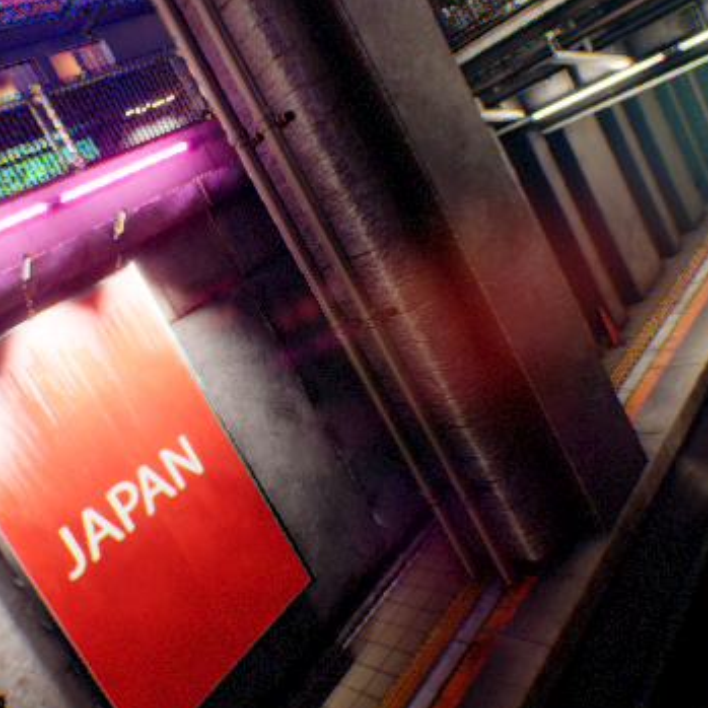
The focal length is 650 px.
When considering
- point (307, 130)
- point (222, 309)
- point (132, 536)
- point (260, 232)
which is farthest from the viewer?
point (260, 232)

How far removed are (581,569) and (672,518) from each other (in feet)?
6.61

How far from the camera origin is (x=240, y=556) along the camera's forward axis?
7.48 m

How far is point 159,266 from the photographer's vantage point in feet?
26.1

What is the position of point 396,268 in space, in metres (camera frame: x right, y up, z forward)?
(0.45, 1.00, 7.61)

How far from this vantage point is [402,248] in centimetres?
764

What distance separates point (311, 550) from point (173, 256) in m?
4.38

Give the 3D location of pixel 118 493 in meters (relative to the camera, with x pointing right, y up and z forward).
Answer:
(-2.47, -1.46, 6.58)

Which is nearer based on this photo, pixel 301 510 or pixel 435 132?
pixel 435 132

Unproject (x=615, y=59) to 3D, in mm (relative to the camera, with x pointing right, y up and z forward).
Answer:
(3794, 4383, 10094)

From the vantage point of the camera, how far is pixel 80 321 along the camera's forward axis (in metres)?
6.52

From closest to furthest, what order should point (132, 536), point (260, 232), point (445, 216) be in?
point (132, 536), point (445, 216), point (260, 232)

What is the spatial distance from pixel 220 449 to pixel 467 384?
9.97 feet

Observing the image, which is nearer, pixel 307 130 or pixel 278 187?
pixel 307 130

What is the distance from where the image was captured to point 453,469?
26.8 ft

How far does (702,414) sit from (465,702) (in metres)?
6.25

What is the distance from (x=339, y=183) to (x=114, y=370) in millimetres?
3257

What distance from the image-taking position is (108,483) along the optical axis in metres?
6.52

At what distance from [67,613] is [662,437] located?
8.22 m

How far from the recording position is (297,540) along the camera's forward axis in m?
8.87

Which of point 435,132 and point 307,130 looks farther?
point 435,132

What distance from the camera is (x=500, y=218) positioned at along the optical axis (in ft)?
27.3

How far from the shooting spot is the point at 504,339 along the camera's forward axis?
814 cm
